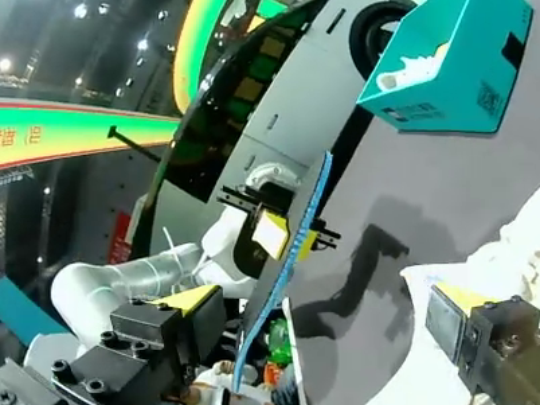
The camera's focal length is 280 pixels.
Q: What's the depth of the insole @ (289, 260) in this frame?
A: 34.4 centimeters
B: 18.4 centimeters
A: B
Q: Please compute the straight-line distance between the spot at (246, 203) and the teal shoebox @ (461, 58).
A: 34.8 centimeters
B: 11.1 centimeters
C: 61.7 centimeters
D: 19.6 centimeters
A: A
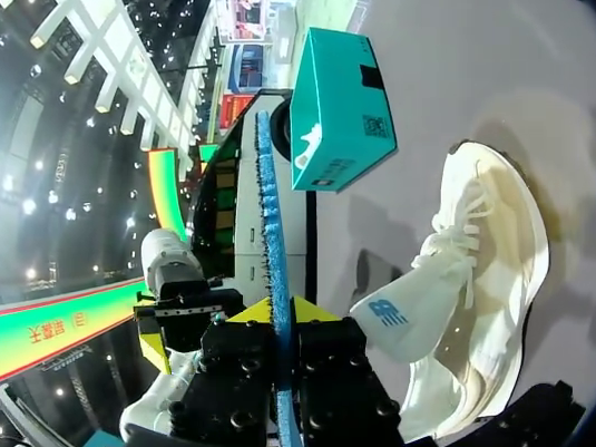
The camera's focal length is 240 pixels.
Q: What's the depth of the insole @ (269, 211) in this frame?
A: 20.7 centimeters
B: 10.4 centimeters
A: B
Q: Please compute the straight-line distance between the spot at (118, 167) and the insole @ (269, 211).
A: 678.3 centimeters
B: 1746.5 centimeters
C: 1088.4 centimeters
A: A
